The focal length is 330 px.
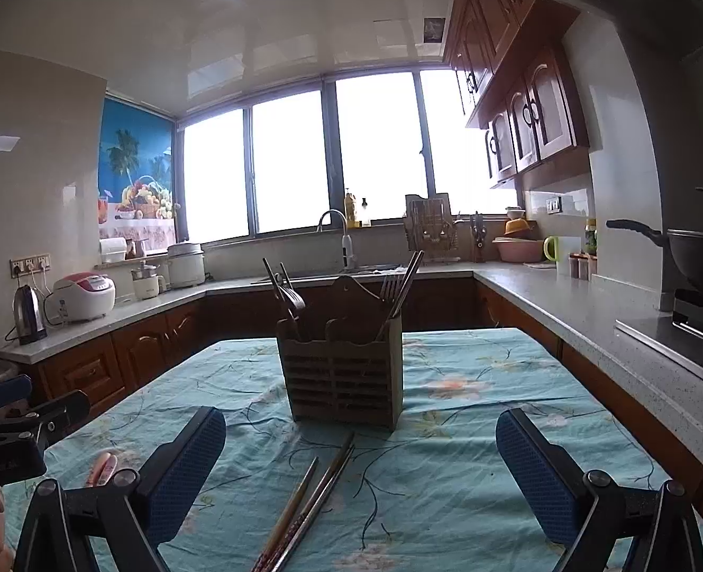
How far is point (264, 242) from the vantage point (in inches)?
87.92

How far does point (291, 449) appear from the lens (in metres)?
0.340

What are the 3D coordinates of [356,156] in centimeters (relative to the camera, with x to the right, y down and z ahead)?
(3.0, -92.0, 219.4)

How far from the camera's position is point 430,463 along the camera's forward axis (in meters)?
0.296

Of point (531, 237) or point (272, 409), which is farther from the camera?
point (531, 237)

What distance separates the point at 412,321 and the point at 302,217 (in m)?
1.215

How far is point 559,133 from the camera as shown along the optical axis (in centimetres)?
88.4

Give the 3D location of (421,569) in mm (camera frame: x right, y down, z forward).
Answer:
(50, 203, 165)

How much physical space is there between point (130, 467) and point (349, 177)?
2185mm

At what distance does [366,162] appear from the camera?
2.189 metres

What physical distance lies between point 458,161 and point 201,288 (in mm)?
1879

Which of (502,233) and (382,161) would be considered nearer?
(502,233)

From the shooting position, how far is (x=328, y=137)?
2188 millimetres

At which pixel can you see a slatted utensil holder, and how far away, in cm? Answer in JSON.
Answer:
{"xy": [347, 380], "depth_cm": 37.8}

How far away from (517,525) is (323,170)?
2323mm

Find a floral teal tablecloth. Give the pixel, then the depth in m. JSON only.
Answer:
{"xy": [484, 481], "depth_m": 0.251}

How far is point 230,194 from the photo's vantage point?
7.801 feet

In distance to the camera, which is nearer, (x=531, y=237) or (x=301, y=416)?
(x=301, y=416)

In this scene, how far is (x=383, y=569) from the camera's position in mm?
170
